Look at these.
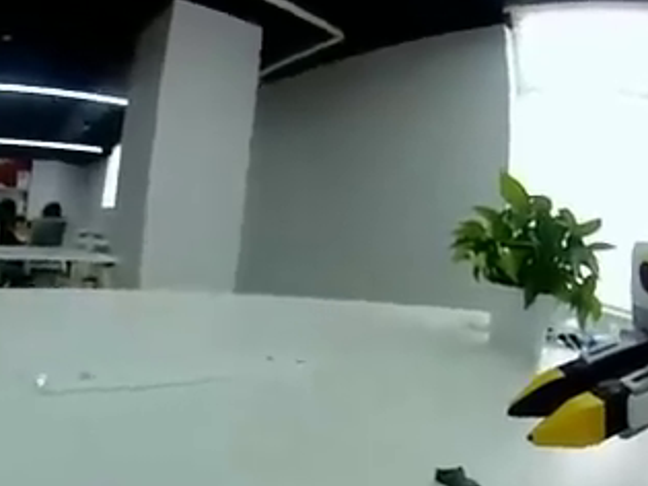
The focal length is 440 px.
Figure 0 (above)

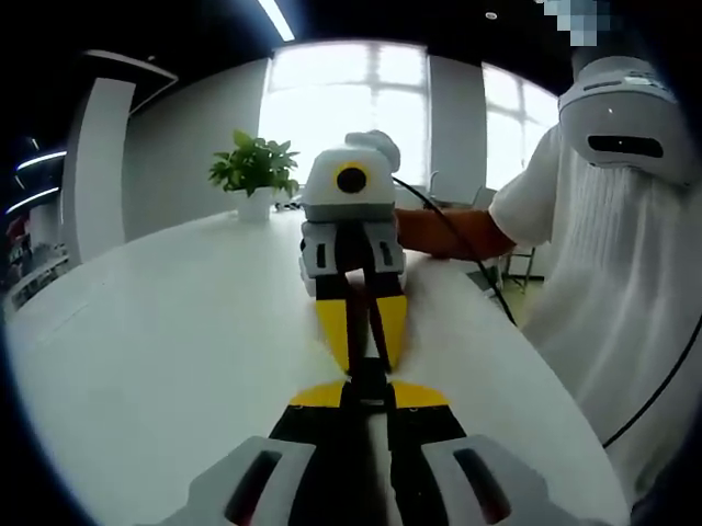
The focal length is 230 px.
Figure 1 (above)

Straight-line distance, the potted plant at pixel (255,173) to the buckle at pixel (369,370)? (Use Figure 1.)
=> 0.79 metres.
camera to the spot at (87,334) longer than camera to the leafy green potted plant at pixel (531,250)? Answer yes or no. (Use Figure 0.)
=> No.
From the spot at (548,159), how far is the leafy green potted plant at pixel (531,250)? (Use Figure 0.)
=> 1.78 metres.
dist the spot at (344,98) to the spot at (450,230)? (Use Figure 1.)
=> 2.29 metres.
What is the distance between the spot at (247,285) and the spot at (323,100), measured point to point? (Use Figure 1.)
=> 2.37 metres.
